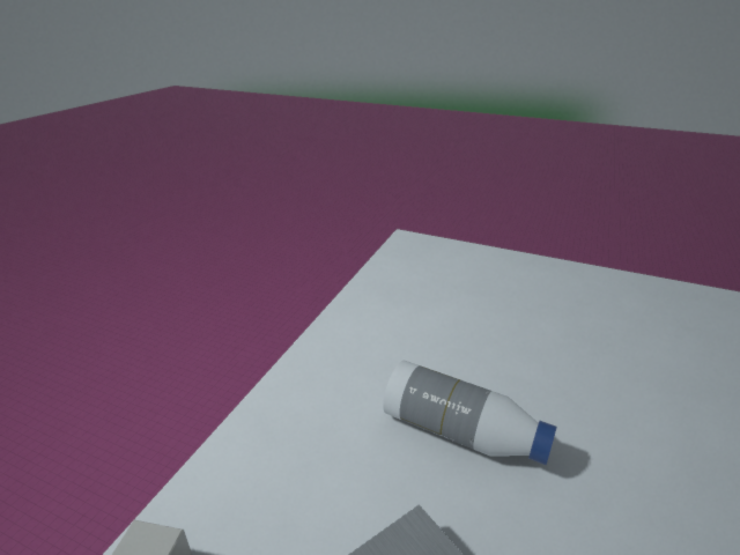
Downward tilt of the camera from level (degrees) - 31°
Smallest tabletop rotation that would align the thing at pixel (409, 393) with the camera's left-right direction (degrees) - 29°
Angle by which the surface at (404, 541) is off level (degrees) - 0°
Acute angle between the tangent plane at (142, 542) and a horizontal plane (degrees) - 0°
